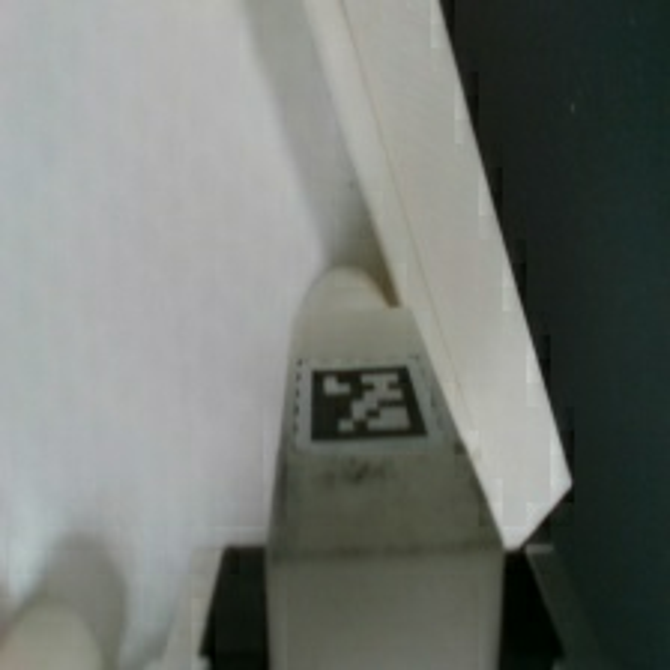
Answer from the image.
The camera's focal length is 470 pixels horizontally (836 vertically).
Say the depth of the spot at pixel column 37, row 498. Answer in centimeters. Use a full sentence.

Measured from the camera, the spot at pixel column 37, row 498 is 14.9 cm away.

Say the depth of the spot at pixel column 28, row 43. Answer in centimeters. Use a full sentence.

Measured from the camera, the spot at pixel column 28, row 43 is 13.2 cm away.

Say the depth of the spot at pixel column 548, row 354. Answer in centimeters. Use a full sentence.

Measured from the camera, the spot at pixel column 548, row 354 is 16.0 cm away.

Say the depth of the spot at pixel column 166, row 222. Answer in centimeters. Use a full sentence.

Measured from the camera, the spot at pixel column 166, row 222 is 14.2 cm away.

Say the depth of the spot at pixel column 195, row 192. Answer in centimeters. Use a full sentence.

Measured from the camera, the spot at pixel column 195, row 192 is 14.2 cm away.

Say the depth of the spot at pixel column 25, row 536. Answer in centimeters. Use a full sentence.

Measured from the camera, the spot at pixel column 25, row 536 is 15.1 cm away.

